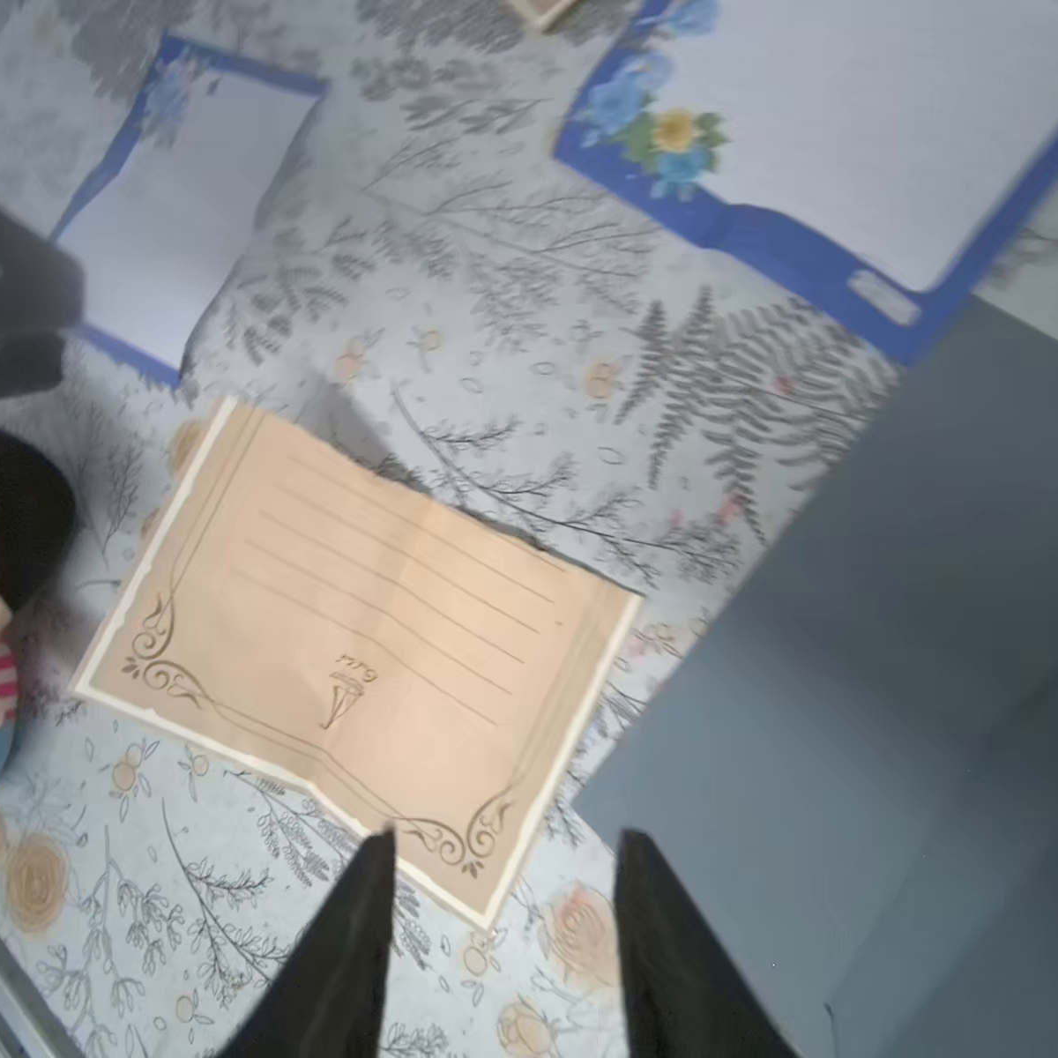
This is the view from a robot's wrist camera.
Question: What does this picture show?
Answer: A dark gripper is above a surface printed with plants and flowers, where a tan lined sheet and white sheets with blue borders are lying near a flat grey area.

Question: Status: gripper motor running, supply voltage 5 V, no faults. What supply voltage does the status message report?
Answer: It reports 5 V.

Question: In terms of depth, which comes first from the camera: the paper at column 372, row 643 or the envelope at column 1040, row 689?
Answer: the envelope

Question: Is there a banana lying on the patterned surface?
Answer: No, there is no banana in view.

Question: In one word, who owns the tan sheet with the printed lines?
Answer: Unknown

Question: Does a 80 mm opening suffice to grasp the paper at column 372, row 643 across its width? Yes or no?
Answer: no

